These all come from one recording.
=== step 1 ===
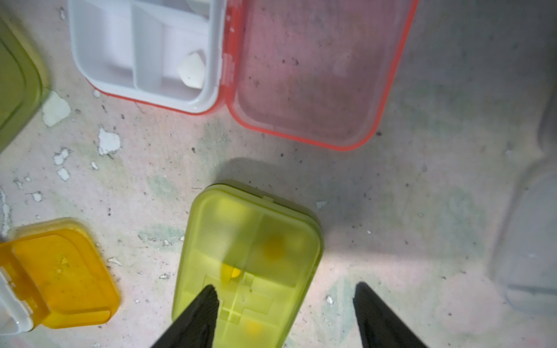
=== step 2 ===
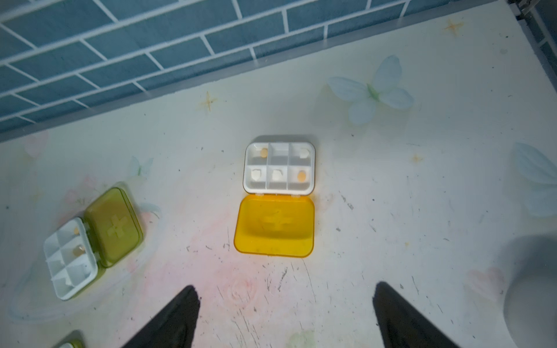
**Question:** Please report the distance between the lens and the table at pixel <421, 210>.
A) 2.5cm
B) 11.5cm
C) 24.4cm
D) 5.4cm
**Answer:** C) 24.4cm

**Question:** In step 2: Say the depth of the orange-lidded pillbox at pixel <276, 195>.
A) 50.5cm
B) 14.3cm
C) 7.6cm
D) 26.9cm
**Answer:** D) 26.9cm

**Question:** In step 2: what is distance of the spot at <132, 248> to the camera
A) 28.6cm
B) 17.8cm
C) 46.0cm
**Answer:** A) 28.6cm

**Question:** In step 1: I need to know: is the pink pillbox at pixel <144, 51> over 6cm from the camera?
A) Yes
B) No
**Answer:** A) Yes

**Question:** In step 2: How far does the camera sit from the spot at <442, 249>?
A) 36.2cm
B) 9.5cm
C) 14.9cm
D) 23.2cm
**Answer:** D) 23.2cm

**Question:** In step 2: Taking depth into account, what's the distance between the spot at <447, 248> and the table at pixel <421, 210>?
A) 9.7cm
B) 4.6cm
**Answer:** B) 4.6cm

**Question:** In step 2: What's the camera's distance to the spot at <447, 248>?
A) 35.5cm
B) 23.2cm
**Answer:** B) 23.2cm

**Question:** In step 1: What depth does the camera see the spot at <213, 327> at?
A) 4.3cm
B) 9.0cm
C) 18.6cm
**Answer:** B) 9.0cm

